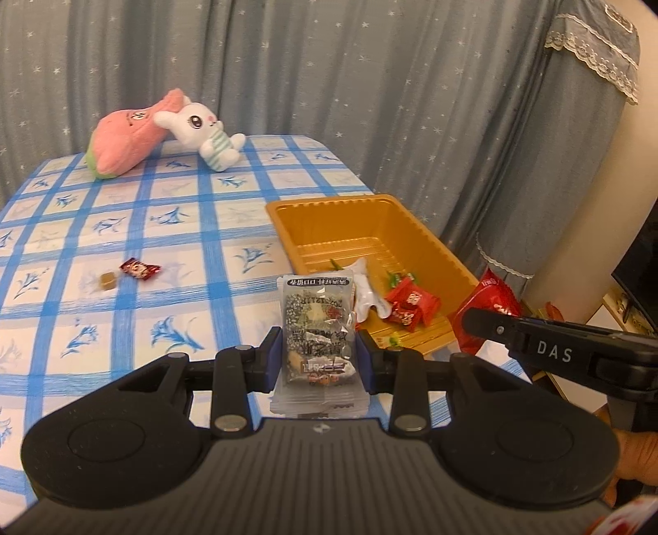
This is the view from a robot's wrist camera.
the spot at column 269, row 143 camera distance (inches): 29.7
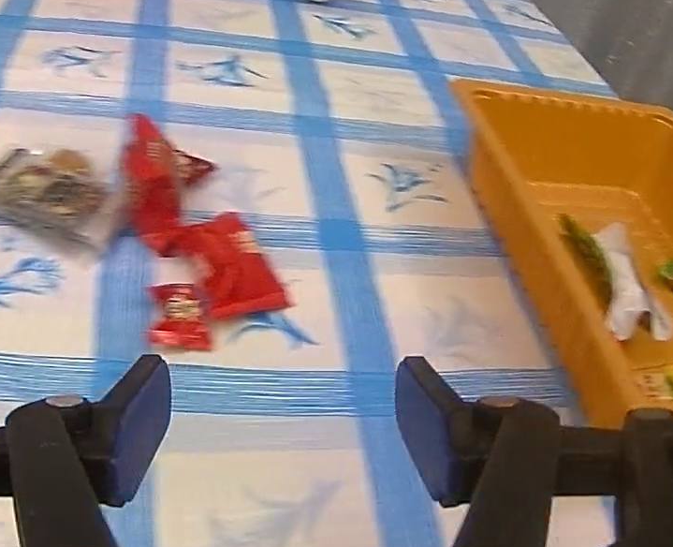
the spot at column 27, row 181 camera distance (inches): 13.8
